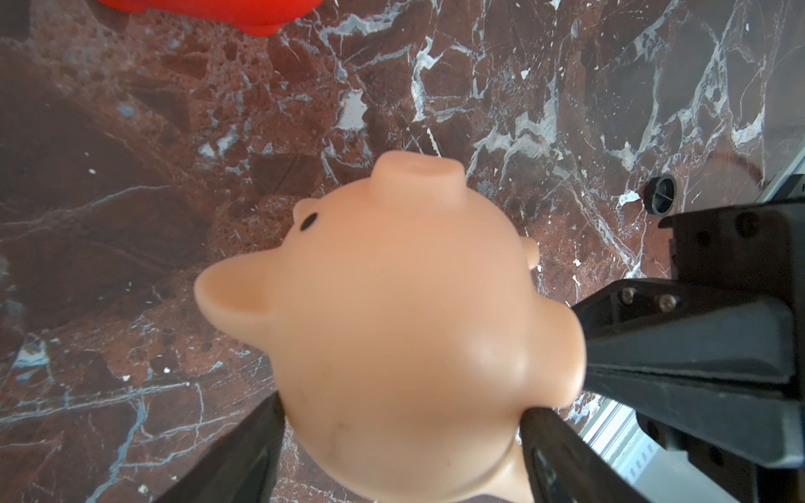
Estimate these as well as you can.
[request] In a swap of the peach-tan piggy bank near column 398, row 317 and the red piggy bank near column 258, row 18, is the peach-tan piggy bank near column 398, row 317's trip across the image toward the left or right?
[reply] left
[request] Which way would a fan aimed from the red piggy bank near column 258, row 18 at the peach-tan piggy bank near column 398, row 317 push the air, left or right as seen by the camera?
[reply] right
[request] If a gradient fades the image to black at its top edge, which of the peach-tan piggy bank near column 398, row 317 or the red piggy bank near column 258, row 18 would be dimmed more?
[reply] the red piggy bank
